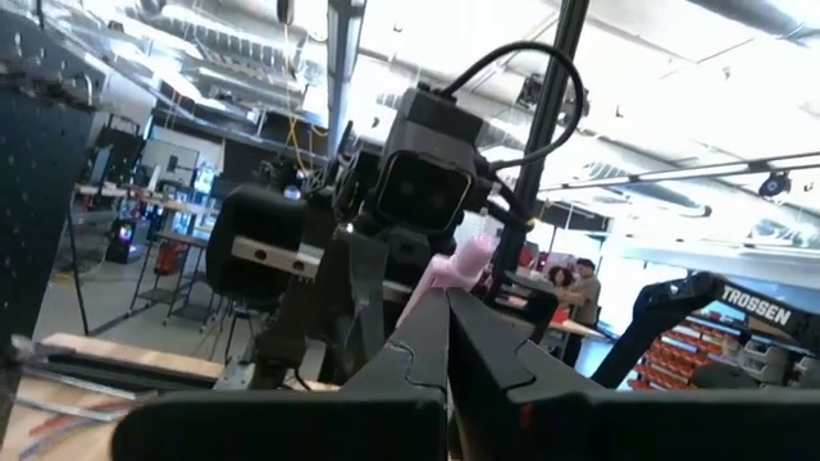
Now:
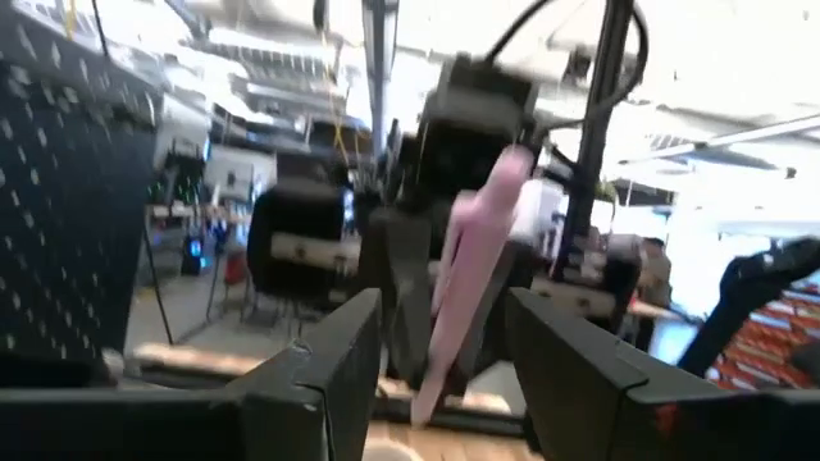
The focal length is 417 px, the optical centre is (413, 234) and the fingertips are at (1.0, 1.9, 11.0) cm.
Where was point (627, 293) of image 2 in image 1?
[546, 321]
